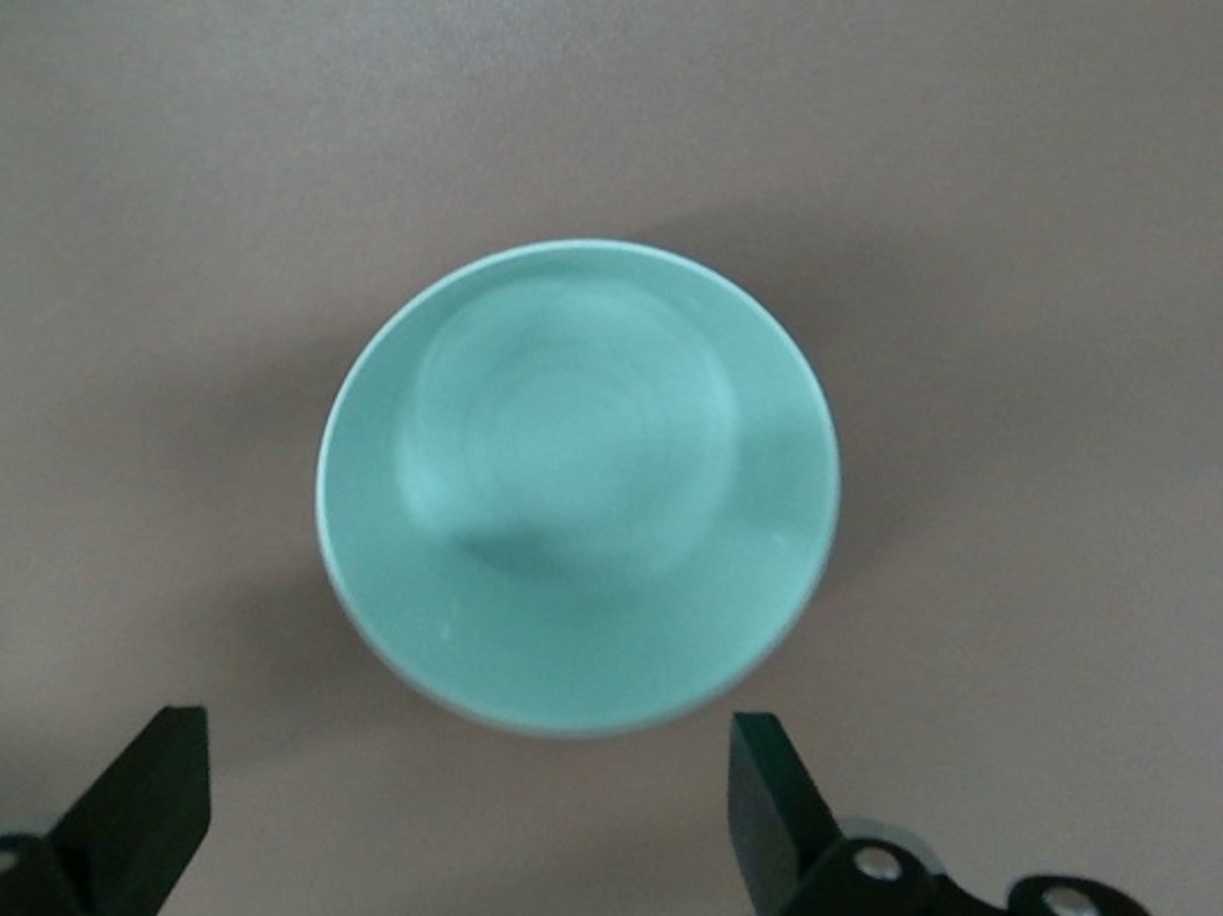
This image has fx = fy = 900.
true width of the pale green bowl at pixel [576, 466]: 124 mm.
